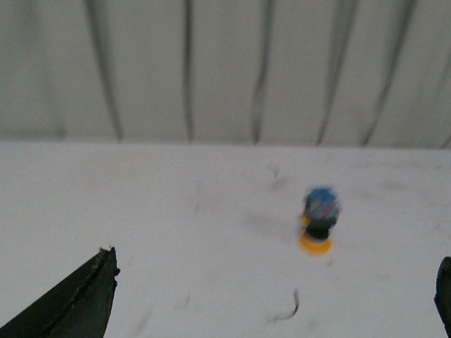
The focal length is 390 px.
Operator: Estimate the distance between the camera and the yellow button at column 319, row 220.
(a) 17.2 inches
(b) 31.3 inches
Robot: a
Operator: Left or right: which way must the jaws travel to line up with the yellow button at column 319, row 220?
(a) left
(b) right
Robot: b
